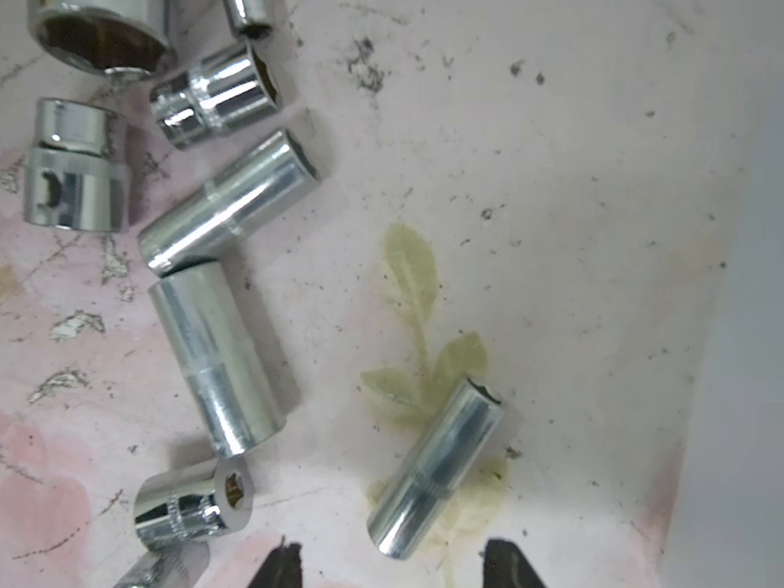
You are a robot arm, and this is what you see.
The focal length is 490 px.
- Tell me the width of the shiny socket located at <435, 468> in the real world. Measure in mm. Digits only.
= 15
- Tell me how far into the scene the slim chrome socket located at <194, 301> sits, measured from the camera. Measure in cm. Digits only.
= 12.4
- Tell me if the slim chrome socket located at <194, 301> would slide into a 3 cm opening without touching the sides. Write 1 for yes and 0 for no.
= 1
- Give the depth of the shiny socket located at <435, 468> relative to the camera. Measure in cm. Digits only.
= 12.9
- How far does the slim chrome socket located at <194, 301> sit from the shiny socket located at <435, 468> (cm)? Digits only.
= 7.4
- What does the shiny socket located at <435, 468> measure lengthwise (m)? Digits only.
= 0.052
